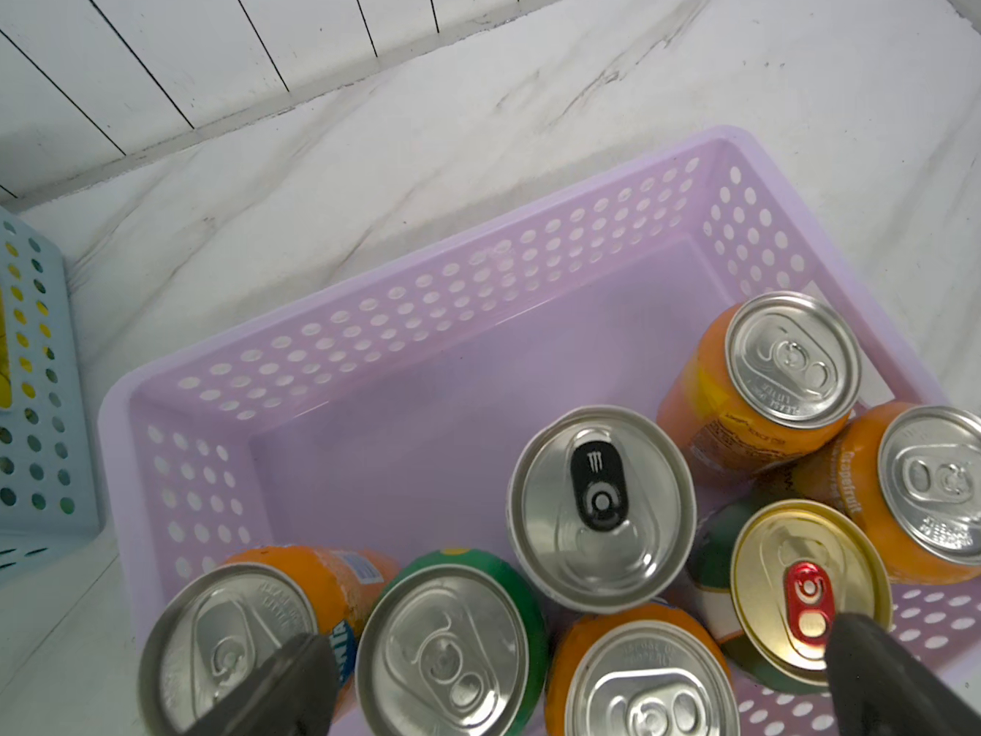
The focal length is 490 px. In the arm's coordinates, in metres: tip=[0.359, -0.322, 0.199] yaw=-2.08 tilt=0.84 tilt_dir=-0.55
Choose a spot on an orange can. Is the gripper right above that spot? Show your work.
Orange can: at (919, 471)
Where the gripper would land: (543, 621)
Gap right in the picture ≈ 0.133 m
Gap up in the picture ≈ 0.045 m
Picture right, in the arm's axes = (cos(yaw), sin(yaw)) = (cos(-2.08), sin(-2.08)) = (-0.487, -0.873)
Picture up, in the arm's axes = (-sin(yaw), cos(yaw)) = (0.873, -0.487)
Move = gap right * picture right + gap up * picture up = 0.133 * (-0.487, -0.873) + 0.045 * (0.873, -0.487) = (-0.025, -0.138) m
Goal = tip + move = (0.359, -0.322) + (-0.025, -0.138) = (0.334, -0.460) m
Distance to move = sqrt((-0.025)^2 + (-0.138)^2) = 0.140 m
Lined up (within 0.02 m)? 0.140 >= 0.02, so no
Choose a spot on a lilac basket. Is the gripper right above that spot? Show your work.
Lilac basket: at (345, 422)
Where the gripper would land: (543, 621)
Gap right in the picture ≈ -0.111 m
Gap up in the picture ≈ 0.090 m
Picture right, in the arm's axes = (cos(yaw), sin(yaw)) = (cos(-2.08), sin(-2.08)) = (-0.487, -0.873)
Picture up, in the arm's axes = (-sin(yaw), cos(yaw)) = (0.873, -0.487)
Move = gap right * picture right + gap up * picture up = -0.111 * (-0.487, -0.873) + 0.090 * (0.873, -0.487) = (0.133, 0.053) m
Goal = tip + move = (0.359, -0.322) + (0.133, 0.053) = (0.492, -0.269) m
Distance to move = sqrt(0.133^2 + 0.053^2) = 0.143 m
Lined up (within 0.02 m)? 0.143 >= 0.02, so no
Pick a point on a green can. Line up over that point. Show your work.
Green can: at (452, 650)
Where the gripper would land: (543, 621)
Gap right in the picture ≈ -0.029 m
Gap up in the picture ≈ -0.008 m
Picture right, in the arm's axes = (cos(yaw), sin(yaw)) = (cos(-2.08), sin(-2.08)) = (-0.487, -0.873)
Picture up, in the arm's axes = (-sin(yaw), cos(yaw)) = (0.873, -0.487)
Move = gap right * picture right + gap up * picture up = -0.029 * (-0.487, -0.873) + (-0.008) * (0.873, -0.487) = (0.007, 0.029) m
Goal = tip + move = (0.359, -0.322) + (0.007, 0.029) = (0.366, -0.293) m
Distance to move = sqrt(0.007^2 + 0.029^2) = 0.030 m
Lined up to begin with (within 0.02 m)? 0.030 >= 0.02, so no
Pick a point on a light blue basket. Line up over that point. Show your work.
Light blue basket: at (18, 510)
Where the gripper would land: (543, 621)
Gap right in the picture ≈ -0.236 m
Gap up in the picture ≈ 0.039 m
Picture right, in the arm's axes = (cos(yaw), sin(yaw)) = (cos(-2.08), sin(-2.08)) = (-0.487, -0.873)
Picture up, in the arm's axes = (-sin(yaw), cos(yaw)) = (0.873, -0.487)
Move = gap right * picture right + gap up * picture up = -0.236 * (-0.487, -0.873) + 0.039 * (0.873, -0.487) = (0.149, 0.187) m
Goal = tip + move = (0.359, -0.322) + (0.149, 0.187) = (0.508, -0.135) m
Distance to move = sqrt(0.149^2 + 0.187^2) = 0.239 m
Lined up to begin with (within 0.02 m)? 0.239 >= 0.02, so no
